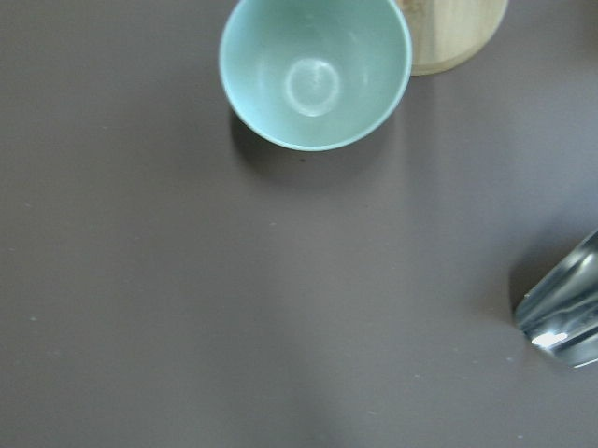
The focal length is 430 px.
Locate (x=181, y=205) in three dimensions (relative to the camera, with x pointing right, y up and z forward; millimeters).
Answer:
(-99, 14, 360)

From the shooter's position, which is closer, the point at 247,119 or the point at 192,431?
the point at 247,119

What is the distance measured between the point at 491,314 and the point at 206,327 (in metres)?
0.232

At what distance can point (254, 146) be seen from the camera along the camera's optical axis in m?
0.360

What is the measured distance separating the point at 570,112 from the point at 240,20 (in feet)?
0.896

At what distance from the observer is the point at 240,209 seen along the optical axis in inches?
14.12

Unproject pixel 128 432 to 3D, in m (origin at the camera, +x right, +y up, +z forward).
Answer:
(-0.142, -0.174, 0.356)

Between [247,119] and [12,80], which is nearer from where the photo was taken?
[247,119]

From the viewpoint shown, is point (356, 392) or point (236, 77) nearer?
point (236, 77)

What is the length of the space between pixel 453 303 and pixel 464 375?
0.192 ft

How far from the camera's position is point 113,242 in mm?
361

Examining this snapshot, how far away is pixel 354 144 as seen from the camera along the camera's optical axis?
0.357 metres

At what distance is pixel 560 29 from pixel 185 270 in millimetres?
369

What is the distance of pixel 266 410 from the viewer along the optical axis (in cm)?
35.3

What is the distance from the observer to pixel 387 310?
1.157ft

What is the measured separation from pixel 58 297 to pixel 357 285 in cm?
25.0

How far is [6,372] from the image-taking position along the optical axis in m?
0.360

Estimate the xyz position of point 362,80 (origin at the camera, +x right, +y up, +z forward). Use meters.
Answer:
(0.049, 0.112, 0.341)

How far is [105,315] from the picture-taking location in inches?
14.16

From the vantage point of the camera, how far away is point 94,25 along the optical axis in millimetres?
367

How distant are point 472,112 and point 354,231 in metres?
0.137
